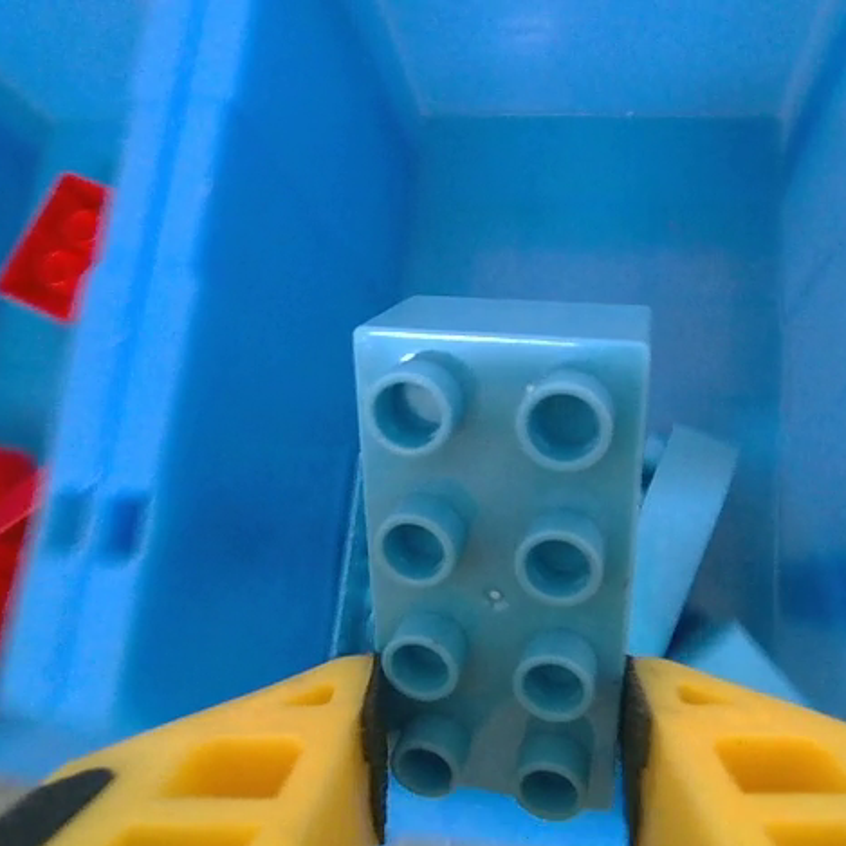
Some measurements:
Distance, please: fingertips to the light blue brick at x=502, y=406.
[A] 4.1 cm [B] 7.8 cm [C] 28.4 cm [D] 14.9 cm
[A] 4.1 cm
